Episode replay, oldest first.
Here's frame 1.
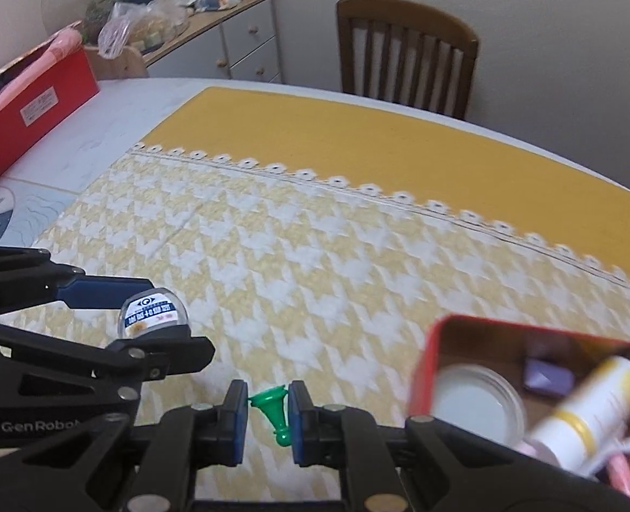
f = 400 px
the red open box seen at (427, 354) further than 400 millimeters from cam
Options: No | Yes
No
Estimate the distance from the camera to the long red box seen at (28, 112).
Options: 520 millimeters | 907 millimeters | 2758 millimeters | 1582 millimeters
520 millimeters
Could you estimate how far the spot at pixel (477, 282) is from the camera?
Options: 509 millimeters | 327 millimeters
327 millimeters
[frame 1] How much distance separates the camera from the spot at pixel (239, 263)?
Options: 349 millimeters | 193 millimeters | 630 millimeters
349 millimeters
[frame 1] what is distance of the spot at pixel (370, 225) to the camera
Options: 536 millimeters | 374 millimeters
374 millimeters
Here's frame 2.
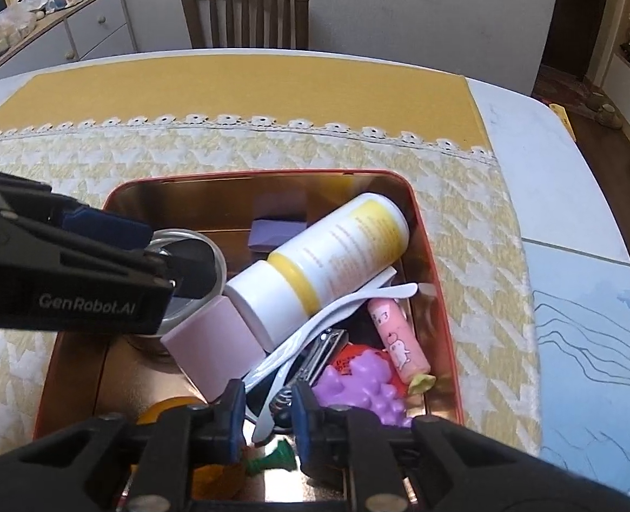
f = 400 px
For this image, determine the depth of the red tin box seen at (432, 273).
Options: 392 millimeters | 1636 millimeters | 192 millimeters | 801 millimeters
192 millimeters
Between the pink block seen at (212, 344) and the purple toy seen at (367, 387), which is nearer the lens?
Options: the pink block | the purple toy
the purple toy
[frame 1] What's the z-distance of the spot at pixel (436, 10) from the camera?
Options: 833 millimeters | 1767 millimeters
833 millimeters
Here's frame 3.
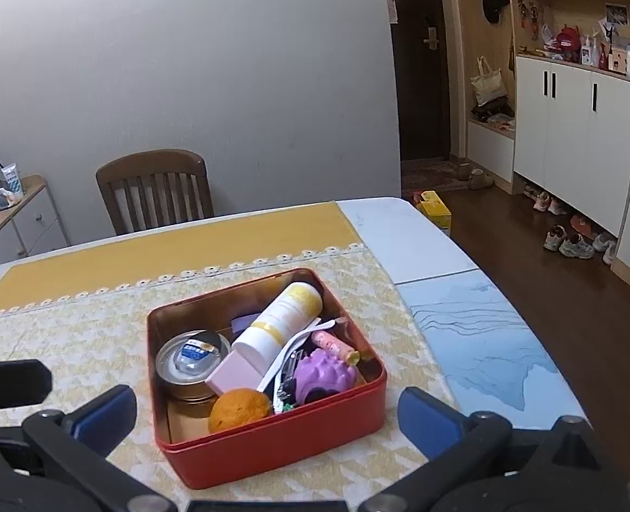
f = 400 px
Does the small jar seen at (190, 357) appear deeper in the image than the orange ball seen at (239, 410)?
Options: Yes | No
Yes
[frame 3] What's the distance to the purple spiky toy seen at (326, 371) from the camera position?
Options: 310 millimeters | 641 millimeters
310 millimeters
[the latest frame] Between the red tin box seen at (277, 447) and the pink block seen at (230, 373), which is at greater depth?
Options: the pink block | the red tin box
the pink block
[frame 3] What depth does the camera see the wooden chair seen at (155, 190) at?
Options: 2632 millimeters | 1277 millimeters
1277 millimeters
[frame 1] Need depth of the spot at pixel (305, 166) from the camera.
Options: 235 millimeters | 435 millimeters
435 millimeters
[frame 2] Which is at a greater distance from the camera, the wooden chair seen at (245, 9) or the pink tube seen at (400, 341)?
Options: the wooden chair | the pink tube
the wooden chair
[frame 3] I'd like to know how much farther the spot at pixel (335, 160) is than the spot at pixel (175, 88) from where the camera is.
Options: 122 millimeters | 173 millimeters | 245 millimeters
245 millimeters
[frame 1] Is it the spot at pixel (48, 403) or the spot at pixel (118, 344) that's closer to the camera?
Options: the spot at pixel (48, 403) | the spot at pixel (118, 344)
the spot at pixel (48, 403)
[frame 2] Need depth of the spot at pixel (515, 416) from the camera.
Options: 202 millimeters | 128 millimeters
202 millimeters
